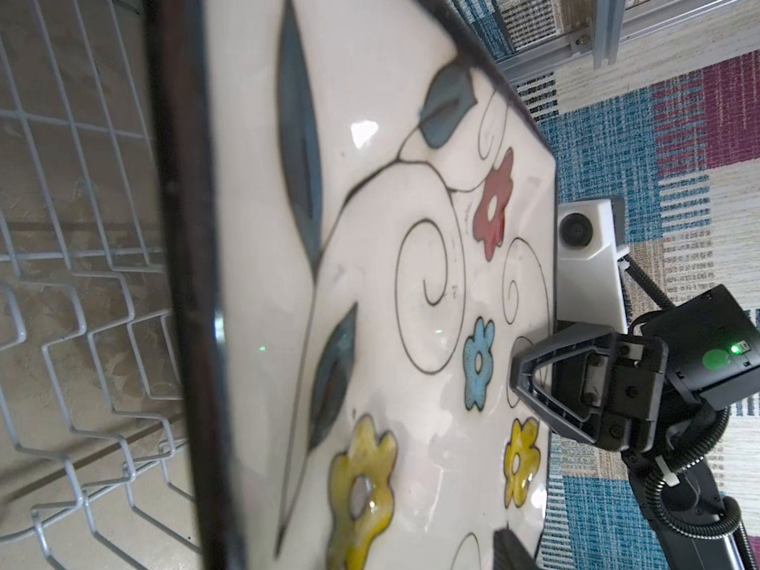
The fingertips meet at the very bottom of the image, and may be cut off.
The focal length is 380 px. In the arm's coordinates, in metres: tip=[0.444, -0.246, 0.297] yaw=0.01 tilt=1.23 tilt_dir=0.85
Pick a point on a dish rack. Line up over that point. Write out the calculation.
Dish rack: pixel (24, 239)
Going straight down, the gripper lands at: (385, 547)
Offset right in the image ~ -0.016 m
Offset up in the image ~ 0.148 m
Image right, in the arm's axes = (cos(yaw), sin(yaw)) = (cos(0.01), sin(0.01)) = (1.000, 0.010)
Image up, in the arm's axes = (-sin(yaw), cos(yaw)) = (-0.010, 1.000)
Move = offset right * image right + offset up * image up = -0.016 * (1.000, 0.010) + 0.148 * (-0.010, 1.000) = (-0.017, 0.148) m
Goal = tip + move = (0.444, -0.246) + (-0.017, 0.148) = (0.427, -0.098) m
Length of the move = sqrt((-0.017)**2 + 0.148**2) = 0.149 m
Lined up already (within 0.02 m)? 0.149 >= 0.02, so no
